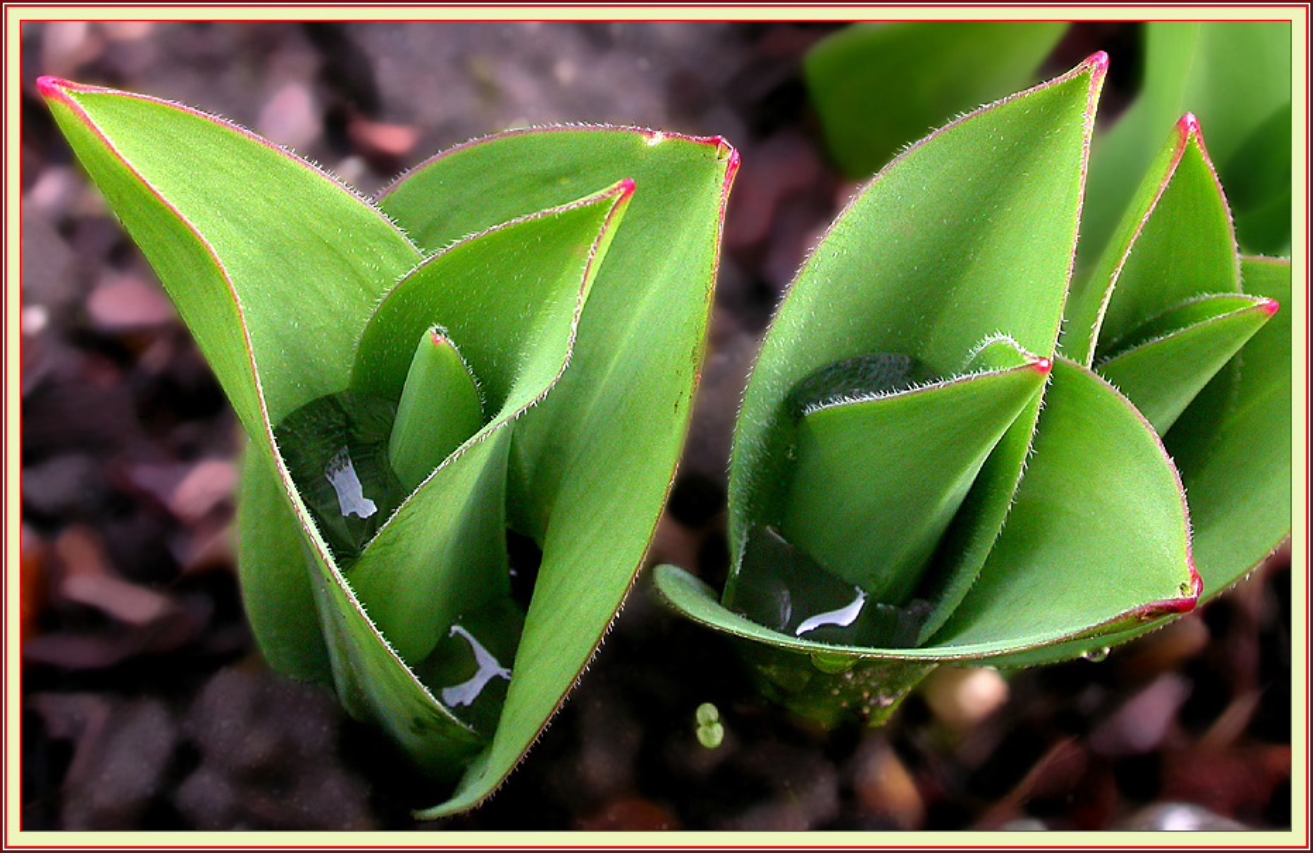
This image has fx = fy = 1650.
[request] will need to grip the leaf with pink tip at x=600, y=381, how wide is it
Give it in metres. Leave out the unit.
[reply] 0.041
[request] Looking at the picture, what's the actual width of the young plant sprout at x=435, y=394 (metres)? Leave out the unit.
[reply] 0.076
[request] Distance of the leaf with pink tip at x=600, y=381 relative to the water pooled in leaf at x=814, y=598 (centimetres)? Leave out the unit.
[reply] 4.0
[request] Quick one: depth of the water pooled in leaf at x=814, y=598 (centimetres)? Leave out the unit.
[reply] 20.8
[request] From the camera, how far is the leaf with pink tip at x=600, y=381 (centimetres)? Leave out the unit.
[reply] 19.4
